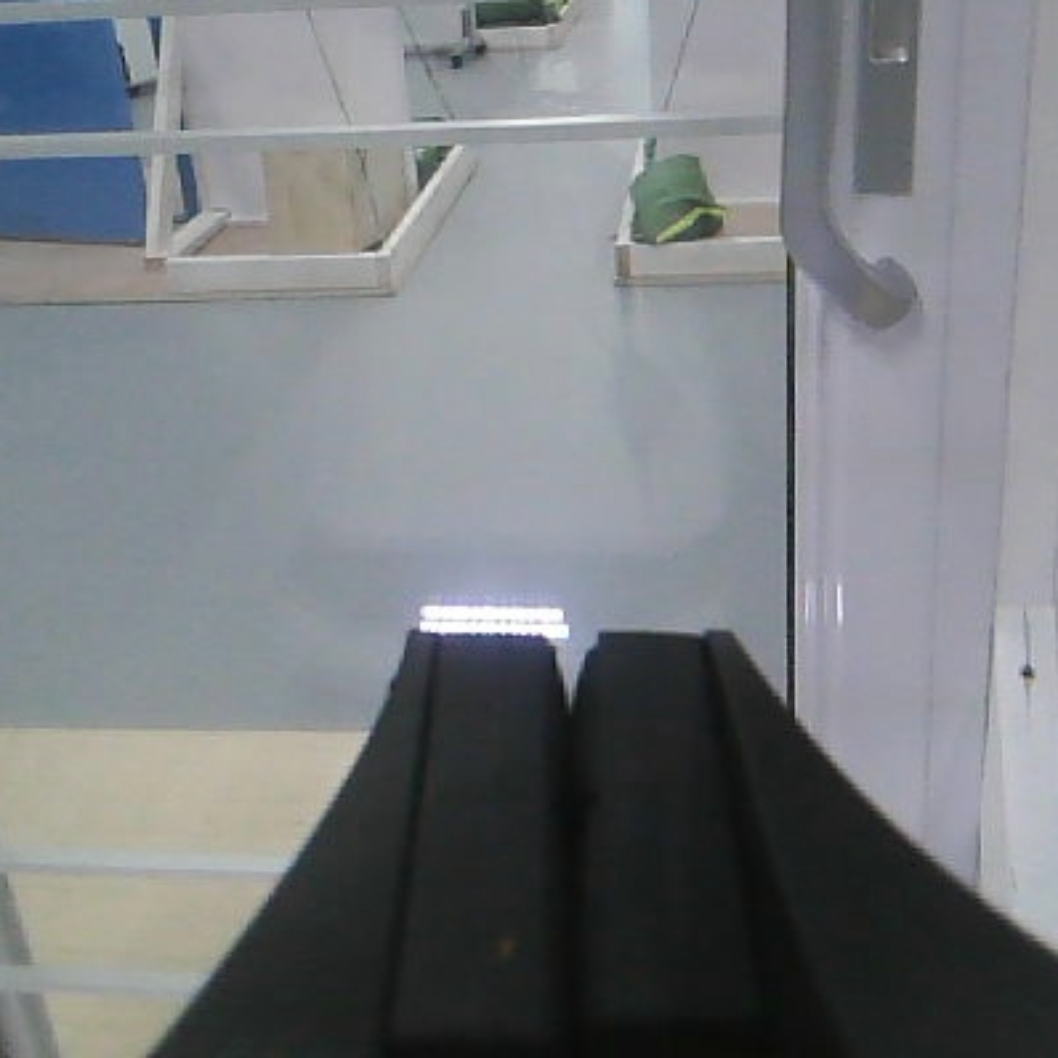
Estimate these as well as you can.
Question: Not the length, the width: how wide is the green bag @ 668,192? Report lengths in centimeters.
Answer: 3.9 centimeters

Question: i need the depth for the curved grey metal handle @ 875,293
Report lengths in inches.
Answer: 25.0 inches

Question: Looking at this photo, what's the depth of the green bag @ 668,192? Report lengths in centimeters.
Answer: 66.8 centimeters

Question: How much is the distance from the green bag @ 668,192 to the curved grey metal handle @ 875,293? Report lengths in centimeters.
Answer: 11.6 centimeters

